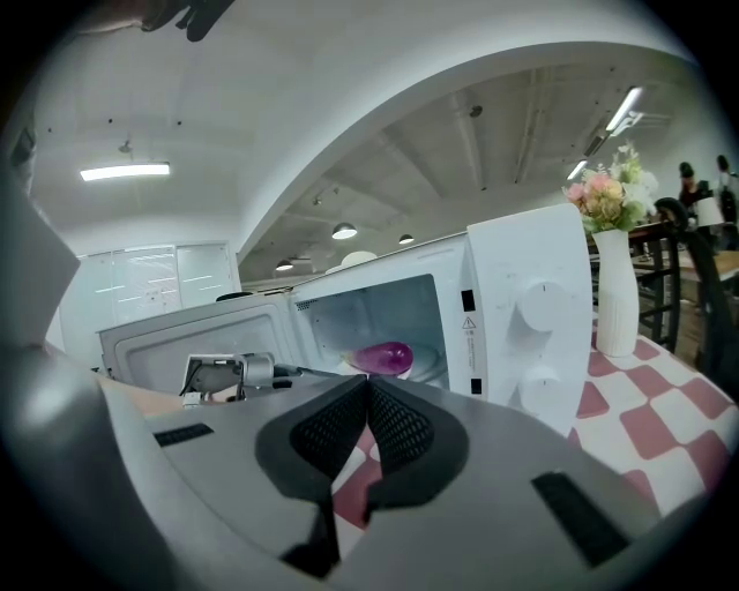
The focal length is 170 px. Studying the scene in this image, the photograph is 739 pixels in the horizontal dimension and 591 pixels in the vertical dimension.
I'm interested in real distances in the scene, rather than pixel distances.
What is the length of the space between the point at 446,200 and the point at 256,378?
5.677m

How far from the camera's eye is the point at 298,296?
33.2cm

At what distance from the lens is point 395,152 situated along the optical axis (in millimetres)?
2699

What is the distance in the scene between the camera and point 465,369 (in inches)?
7.05

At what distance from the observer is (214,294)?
2.402m

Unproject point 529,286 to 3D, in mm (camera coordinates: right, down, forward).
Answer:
(115, -4, 103)

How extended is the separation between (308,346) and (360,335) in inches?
7.79

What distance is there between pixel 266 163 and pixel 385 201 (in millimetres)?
3109

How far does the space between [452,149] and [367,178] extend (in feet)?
5.882

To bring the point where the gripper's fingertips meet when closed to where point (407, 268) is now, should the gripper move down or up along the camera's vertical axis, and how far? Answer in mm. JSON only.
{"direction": "up", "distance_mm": 82}

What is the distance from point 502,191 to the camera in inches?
146.25

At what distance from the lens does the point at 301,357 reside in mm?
341

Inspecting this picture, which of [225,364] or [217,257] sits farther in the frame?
[217,257]

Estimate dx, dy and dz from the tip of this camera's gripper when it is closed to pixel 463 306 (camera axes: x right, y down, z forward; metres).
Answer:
(0.103, -0.039, 0.067)

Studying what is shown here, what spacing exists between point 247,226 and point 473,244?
3218 mm

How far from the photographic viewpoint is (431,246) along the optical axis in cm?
18.3

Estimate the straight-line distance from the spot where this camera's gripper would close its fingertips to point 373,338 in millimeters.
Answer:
448

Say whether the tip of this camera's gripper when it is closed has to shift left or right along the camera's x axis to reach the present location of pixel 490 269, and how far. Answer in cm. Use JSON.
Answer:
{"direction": "right", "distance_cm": 10.4}

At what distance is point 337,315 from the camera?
469 millimetres

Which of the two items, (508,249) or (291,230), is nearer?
(508,249)

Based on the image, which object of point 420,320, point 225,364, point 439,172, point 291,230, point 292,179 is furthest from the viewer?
point 291,230

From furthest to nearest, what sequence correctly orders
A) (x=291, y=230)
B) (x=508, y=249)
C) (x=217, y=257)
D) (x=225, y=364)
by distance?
1. (x=291, y=230)
2. (x=217, y=257)
3. (x=225, y=364)
4. (x=508, y=249)

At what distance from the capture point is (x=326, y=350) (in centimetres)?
41.3

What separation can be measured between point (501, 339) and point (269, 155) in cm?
287.2

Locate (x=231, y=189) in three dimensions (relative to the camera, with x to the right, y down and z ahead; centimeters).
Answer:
(-275.7, -200.8, 254.5)

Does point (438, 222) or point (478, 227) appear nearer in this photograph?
point (478, 227)

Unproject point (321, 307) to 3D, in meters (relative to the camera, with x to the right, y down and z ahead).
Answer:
(-0.125, 0.036, 0.413)
